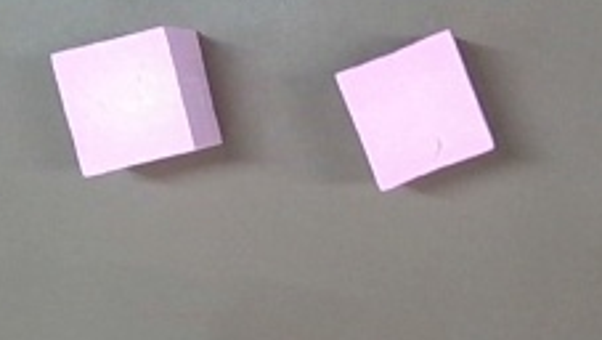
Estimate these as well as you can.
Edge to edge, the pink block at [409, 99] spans 5.8 cm.
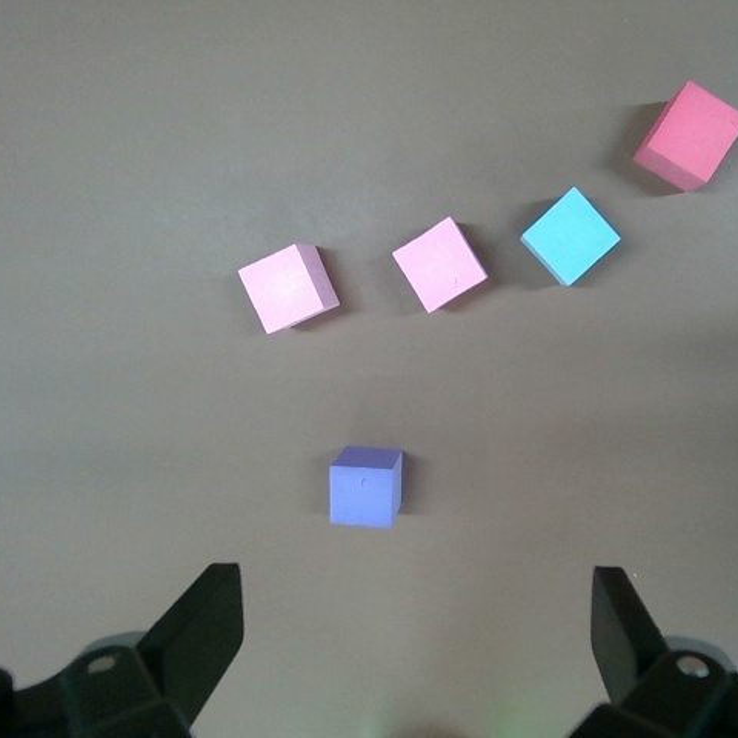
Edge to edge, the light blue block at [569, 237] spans 6.3 cm.
